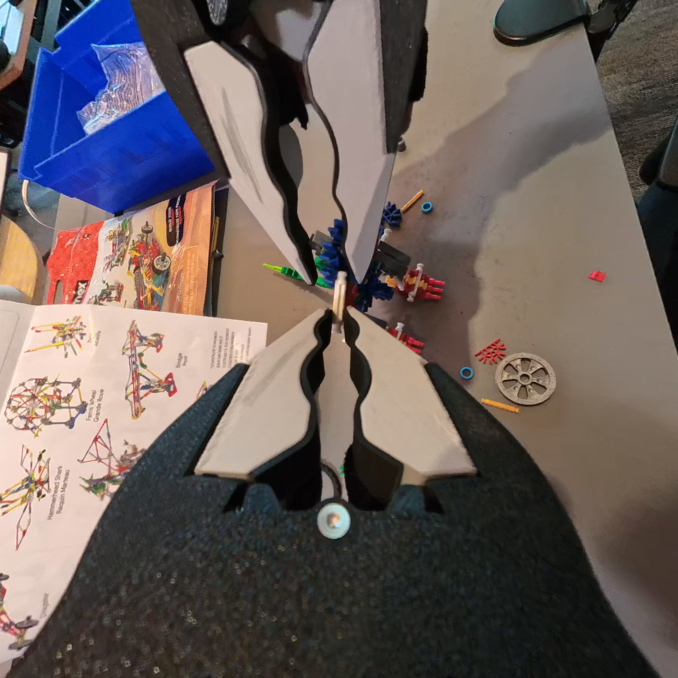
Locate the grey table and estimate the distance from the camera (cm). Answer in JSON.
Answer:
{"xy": [513, 183], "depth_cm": 24.4}

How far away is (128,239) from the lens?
40.4 cm

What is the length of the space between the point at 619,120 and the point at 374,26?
1.61m

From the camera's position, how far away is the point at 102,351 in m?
0.17

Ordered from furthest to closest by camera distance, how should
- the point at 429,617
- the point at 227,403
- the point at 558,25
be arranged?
the point at 558,25
the point at 227,403
the point at 429,617

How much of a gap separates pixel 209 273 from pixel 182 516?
0.32 metres

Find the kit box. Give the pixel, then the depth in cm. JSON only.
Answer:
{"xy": [139, 256], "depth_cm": 38.9}

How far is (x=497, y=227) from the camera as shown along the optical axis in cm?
24.3

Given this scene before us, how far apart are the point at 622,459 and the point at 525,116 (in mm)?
284

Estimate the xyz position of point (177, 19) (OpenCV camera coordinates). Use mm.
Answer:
(-53, -105, 93)

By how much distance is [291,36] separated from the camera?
0.345ft

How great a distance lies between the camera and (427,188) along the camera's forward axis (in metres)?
0.27

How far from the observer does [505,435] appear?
71 millimetres

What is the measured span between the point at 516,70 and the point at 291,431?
37.1cm

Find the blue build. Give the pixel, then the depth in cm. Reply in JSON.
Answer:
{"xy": [332, 253], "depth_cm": 14.9}

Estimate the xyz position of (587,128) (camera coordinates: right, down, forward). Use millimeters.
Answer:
(202, -171, 231)

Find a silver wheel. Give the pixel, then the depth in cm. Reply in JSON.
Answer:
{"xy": [525, 378], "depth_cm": 21.8}

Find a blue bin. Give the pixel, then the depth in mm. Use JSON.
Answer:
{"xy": [110, 147], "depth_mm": 321}

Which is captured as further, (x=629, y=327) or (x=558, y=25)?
(x=558, y=25)

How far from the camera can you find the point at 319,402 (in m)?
0.27

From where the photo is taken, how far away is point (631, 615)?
177 mm

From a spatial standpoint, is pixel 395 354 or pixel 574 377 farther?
pixel 574 377

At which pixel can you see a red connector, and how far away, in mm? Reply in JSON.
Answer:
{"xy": [489, 350], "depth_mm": 230}
